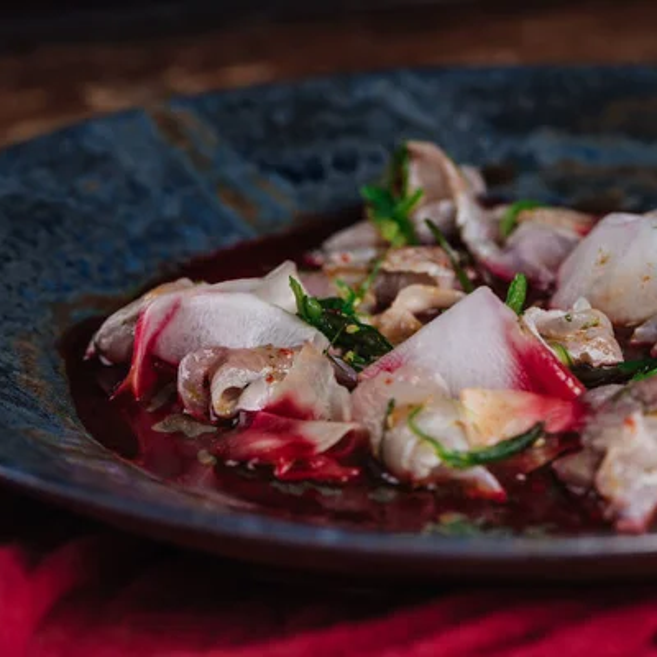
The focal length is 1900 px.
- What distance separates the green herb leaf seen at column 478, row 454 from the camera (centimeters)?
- Its depth is about 35.3 cm.
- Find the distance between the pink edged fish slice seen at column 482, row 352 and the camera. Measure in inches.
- Maybe 15.0 in.
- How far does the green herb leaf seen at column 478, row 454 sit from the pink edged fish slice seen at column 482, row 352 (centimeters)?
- I'd say 3.4 cm.
